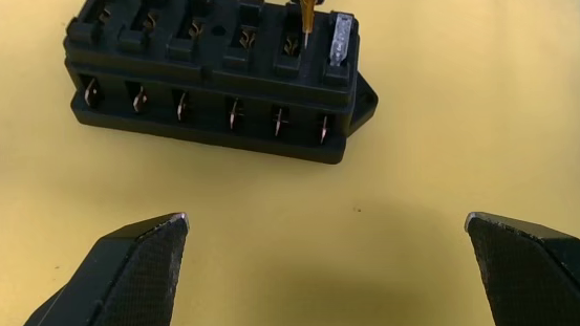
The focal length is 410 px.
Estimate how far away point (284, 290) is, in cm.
12.2
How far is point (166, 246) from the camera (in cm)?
8.6
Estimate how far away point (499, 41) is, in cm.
18.5
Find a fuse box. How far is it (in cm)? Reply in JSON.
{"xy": [217, 84], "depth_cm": 12.4}
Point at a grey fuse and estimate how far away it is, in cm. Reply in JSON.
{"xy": [340, 40], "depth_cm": 12.6}
